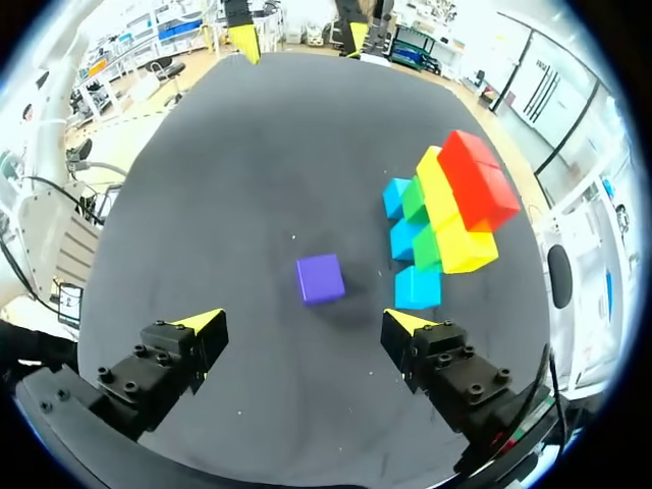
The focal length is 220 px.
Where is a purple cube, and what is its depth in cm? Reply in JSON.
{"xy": [321, 278], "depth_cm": 14.6}
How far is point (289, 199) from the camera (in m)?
0.208
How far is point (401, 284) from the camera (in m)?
0.166
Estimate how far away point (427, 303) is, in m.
0.146
